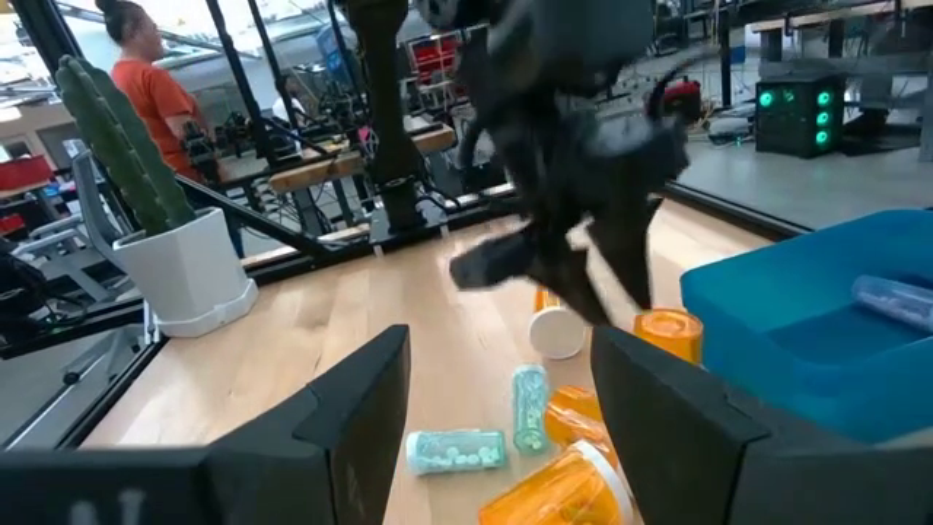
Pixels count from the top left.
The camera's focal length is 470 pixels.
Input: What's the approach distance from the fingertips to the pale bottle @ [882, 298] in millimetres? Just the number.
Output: 215
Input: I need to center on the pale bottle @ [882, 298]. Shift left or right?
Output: right
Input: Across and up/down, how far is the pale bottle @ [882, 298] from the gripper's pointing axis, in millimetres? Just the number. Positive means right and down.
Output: (294, 89)
